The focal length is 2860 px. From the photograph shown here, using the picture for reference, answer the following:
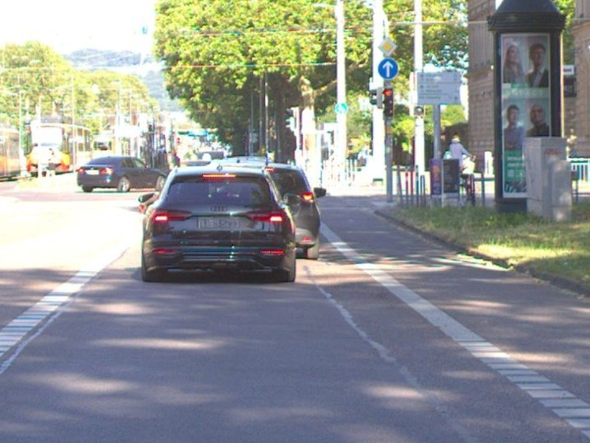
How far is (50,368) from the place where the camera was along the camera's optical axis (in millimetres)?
19759

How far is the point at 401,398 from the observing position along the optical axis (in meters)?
17.2

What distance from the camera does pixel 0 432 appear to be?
1472 cm

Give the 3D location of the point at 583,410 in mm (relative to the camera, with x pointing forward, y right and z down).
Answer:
(16109, 1626, 1059)

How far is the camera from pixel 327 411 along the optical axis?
15.9m

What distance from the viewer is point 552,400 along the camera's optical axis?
16840mm

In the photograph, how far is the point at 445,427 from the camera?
593 inches

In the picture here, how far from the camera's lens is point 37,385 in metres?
18.1

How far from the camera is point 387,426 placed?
49.5ft

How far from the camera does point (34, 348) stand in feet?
71.9
